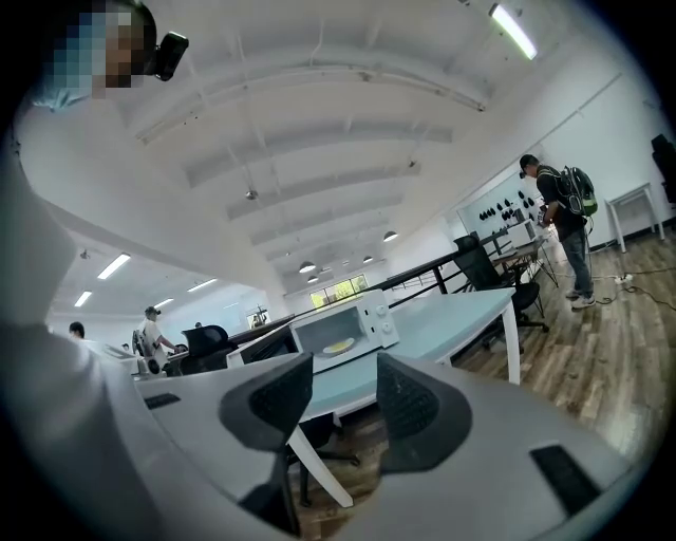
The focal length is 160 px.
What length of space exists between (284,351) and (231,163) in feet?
10.367

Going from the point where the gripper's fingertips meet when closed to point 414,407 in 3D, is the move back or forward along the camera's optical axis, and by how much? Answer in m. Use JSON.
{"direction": "back", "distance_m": 0.046}

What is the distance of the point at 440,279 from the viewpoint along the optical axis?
1567 millimetres

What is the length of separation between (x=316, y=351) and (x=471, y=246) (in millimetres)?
1841

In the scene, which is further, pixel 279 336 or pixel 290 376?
pixel 279 336

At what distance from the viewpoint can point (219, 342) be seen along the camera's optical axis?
882 millimetres

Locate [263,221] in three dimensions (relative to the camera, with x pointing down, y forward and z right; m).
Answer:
(-1.403, 3.945, -2.084)

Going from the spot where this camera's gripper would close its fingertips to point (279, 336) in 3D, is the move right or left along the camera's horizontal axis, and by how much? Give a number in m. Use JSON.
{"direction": "left", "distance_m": 0.203}

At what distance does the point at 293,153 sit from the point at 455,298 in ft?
10.921

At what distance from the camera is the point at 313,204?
4158mm

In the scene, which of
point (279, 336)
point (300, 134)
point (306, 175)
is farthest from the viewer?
point (306, 175)

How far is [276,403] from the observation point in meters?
0.067

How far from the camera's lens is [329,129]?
226.8 centimetres

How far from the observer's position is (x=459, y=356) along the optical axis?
52.95 inches

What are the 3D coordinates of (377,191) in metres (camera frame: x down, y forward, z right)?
(-2.551, 4.595, 1.157)

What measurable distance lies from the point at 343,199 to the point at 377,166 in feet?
4.337

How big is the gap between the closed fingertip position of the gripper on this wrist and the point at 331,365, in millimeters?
631

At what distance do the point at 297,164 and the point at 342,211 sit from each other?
2.297 meters

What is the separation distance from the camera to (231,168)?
7.172 ft

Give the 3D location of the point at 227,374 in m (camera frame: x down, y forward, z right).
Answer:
(0.051, 0.062, -0.057)

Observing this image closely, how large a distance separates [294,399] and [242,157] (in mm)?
3327

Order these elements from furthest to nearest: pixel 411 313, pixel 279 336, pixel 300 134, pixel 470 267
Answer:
1. pixel 300 134
2. pixel 470 267
3. pixel 411 313
4. pixel 279 336

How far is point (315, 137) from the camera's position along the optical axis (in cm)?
235.2

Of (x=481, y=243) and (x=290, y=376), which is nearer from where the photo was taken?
(x=290, y=376)

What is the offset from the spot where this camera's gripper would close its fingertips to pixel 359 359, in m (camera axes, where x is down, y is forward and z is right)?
(0.322, 0.531, 0.089)

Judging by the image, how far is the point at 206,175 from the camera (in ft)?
6.674

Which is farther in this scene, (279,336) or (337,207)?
(337,207)
